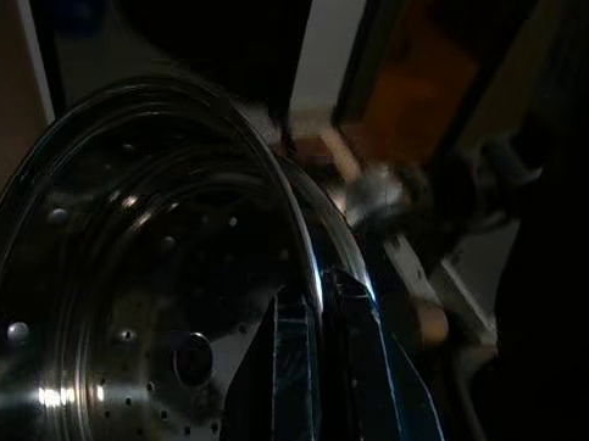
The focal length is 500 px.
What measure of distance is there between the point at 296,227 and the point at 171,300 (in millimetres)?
112

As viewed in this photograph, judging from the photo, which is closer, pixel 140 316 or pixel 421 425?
pixel 421 425

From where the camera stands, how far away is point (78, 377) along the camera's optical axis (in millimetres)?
193

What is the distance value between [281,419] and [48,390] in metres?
0.159

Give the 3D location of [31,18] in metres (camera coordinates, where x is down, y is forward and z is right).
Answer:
(-0.429, 1.004, -0.559)

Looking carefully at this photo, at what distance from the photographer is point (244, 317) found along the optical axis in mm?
175

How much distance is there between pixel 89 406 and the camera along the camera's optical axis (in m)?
0.190

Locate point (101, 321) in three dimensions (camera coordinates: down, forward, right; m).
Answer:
(0.042, 0.198, -0.081)

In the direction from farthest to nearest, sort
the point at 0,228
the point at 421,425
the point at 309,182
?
1. the point at 0,228
2. the point at 309,182
3. the point at 421,425

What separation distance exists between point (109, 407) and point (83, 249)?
0.065m

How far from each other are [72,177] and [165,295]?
59 mm

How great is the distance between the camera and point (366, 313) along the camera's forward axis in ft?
0.277

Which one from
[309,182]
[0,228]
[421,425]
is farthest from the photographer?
[0,228]

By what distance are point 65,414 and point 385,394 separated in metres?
0.165

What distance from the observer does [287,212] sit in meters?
0.103

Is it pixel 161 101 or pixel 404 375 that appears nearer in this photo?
pixel 404 375

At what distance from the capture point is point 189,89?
0.139 meters

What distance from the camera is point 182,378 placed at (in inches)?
7.29

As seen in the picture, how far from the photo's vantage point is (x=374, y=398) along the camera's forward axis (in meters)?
0.070

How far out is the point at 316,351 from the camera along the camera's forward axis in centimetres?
8.1

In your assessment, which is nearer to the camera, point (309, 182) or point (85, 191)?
point (309, 182)

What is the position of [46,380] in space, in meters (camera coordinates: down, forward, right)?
(0.065, 0.189, -0.100)
